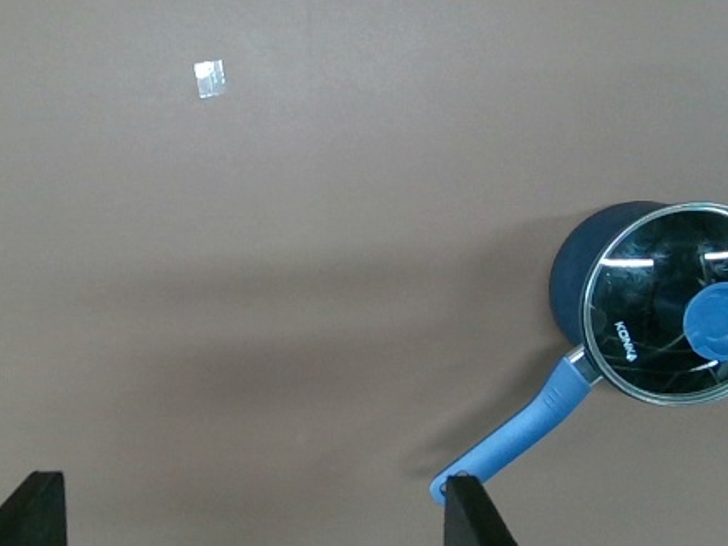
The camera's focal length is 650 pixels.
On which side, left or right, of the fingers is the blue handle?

right

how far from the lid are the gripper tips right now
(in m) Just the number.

0.439

